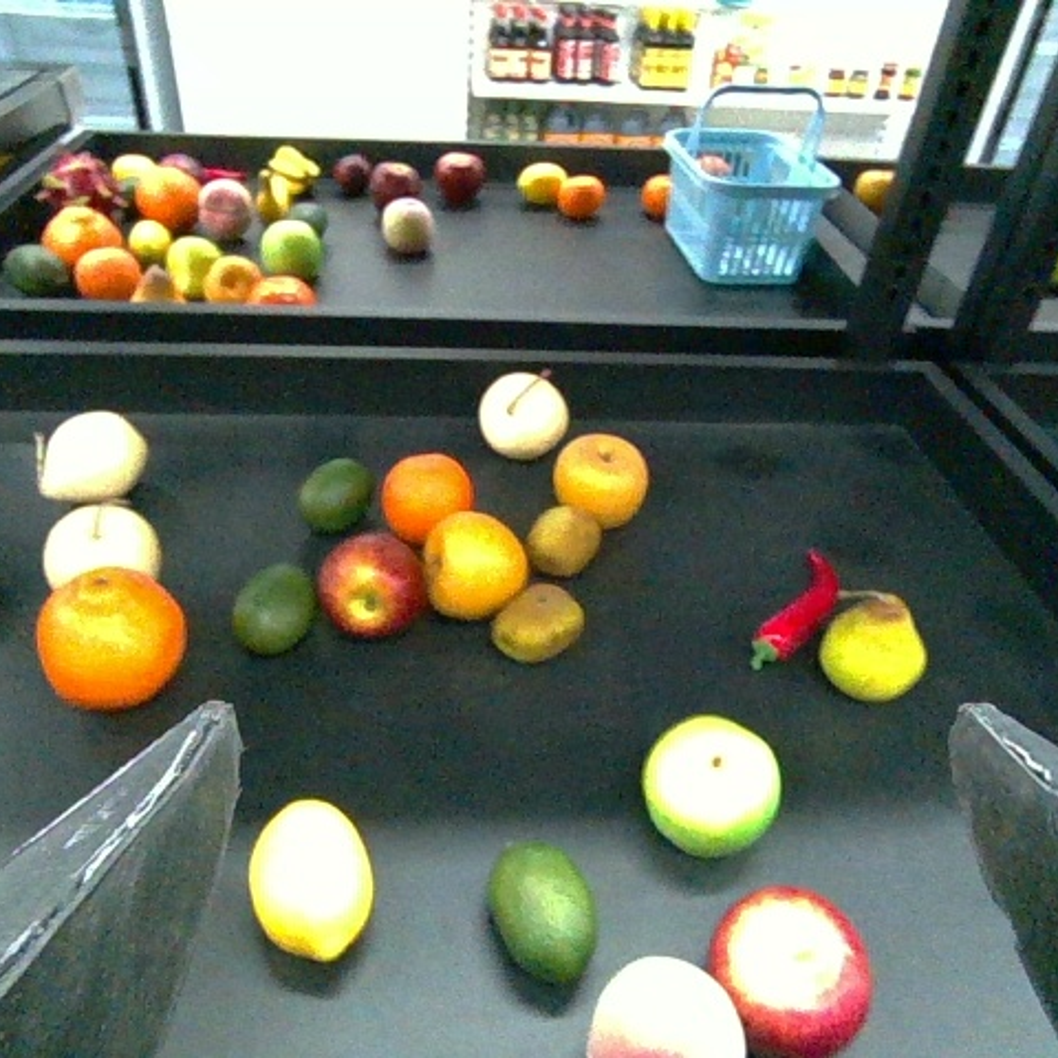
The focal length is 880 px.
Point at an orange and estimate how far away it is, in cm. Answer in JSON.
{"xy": [111, 629], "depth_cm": 58.8}
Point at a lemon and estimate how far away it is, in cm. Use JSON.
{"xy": [311, 871], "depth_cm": 47.9}
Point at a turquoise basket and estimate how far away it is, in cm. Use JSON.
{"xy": [743, 225], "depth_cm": 129.2}
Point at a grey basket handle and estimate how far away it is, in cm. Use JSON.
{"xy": [812, 148], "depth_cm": 140.5}
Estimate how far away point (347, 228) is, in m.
1.48
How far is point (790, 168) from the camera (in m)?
1.40
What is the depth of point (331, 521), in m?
0.80
